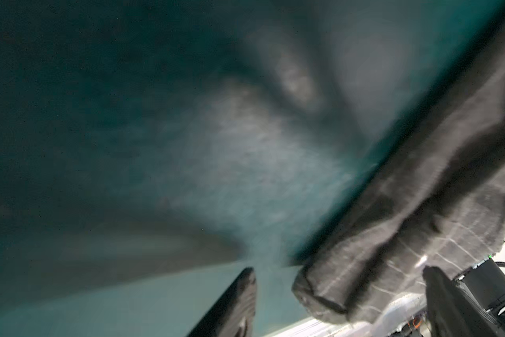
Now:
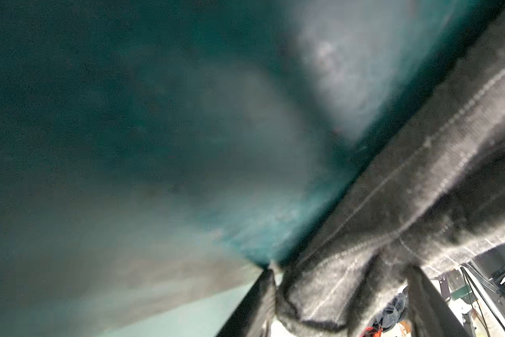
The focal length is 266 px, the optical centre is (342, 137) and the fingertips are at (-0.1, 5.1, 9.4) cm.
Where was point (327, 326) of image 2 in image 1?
[333, 307]
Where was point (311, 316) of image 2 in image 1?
[323, 293]
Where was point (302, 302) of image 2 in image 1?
[317, 279]
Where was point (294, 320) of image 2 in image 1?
[309, 295]
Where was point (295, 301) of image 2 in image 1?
[311, 279]
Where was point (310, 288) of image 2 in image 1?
[325, 267]
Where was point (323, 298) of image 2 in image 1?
[334, 278]
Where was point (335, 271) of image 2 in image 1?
[346, 254]
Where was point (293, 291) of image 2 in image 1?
[312, 270]
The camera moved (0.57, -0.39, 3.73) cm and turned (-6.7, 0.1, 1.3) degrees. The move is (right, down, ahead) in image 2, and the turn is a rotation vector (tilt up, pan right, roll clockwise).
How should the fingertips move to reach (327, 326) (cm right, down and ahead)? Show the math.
In image 1: (333, 307)
Lens distortion: small
With the camera's turn undone = (333, 307) rotated by (6.7, -0.1, -1.3) degrees = (336, 266)
Parallax in y = 266 − 326 = -60 px
Pixels from centre = 266 − 137 = 129 px
Depth = (focal length × move down − pixels from centre × move ahead) / parallax = (266 × (-0.39) − 129 × 3.73) / (-60) = (-103.74 − 481.17) / (-60) = -584.91 / (-60) = 9.7 cm
Right of the camera ≈ -0.5 cm
Down from the camera ≈ 6.5 cm
From the fingertips = (right, down, depth) − fingertips = (-0.5, 6.5, 9.7) − (-0.1, 5.1, 9.4) = (-0.4, 1.4, 0.3) cm
If I closed now, would that point be between the fingertips? maybe
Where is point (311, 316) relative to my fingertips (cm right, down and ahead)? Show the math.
In image 1: (323, 293)
Lens distortion: small
With the camera's turn undone = (323, 293) rotated by (6.7, -0.1, -1.3) degrees = (327, 254)
Parallax in y = 254 − 316 = -62 px
Pixels from centre = 254 − 137 = 117 px
Depth = (focal length × move down − pixels from centre × move ahead) / parallax = (266 × (-0.39) − 117 × 3.73) / (-62) = (-103.74 − 436.41) / (-62) = -540.15 / (-62) = 8.7 cm
Right of the camera ≈ -1.0 cm
Down from the camera ≈ 5.5 cm
From the fingertips = (right, down, depth) − fingertips = (-1.0, 5.5, 8.7) − (-0.1, 5.1, 9.4) = (-0.9, 0.4, -0.7) cm
If I closed now, would that point be between the fingertips? yes
